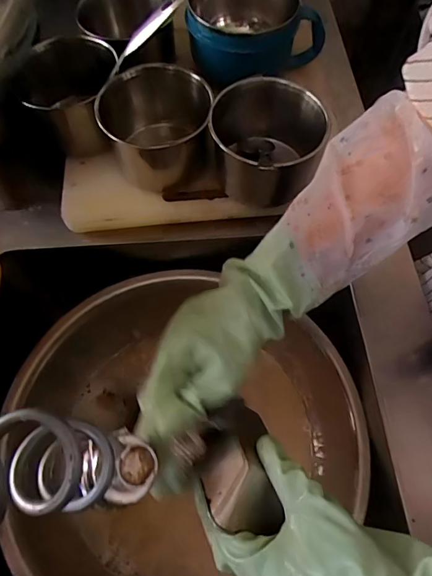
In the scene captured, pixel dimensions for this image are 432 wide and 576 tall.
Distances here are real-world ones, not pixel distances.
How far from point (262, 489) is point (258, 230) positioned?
0.289 metres

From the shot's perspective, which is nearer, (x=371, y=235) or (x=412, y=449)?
(x=371, y=235)

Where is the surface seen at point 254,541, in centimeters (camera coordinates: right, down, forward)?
(2.6, 17.1, 28.5)

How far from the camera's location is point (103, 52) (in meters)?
0.496

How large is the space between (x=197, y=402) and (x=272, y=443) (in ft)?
0.216

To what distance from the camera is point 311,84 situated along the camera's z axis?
575 mm

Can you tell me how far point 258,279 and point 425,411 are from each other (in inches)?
9.99

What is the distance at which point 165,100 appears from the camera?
21.34 inches

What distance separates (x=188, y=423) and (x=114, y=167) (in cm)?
32.7

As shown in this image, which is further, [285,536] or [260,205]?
[260,205]

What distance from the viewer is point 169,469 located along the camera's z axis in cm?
32.2

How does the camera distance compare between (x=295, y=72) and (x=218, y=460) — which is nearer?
(x=218, y=460)

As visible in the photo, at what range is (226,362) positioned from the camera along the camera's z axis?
12.38 inches

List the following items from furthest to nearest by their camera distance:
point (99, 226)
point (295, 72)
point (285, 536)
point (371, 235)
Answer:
1. point (295, 72)
2. point (99, 226)
3. point (371, 235)
4. point (285, 536)

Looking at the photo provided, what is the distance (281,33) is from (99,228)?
31.0cm

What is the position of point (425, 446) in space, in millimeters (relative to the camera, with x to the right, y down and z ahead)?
(208, 157, 419)

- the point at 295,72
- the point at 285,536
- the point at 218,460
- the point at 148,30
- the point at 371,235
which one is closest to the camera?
the point at 285,536

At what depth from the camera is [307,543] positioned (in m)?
0.280

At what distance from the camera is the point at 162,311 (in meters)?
0.591

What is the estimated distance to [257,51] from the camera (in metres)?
0.503

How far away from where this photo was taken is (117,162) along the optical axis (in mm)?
504

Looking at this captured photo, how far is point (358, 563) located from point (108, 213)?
0.395 metres

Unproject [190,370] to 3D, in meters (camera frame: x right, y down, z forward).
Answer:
(-0.019, 0.063, 0.326)
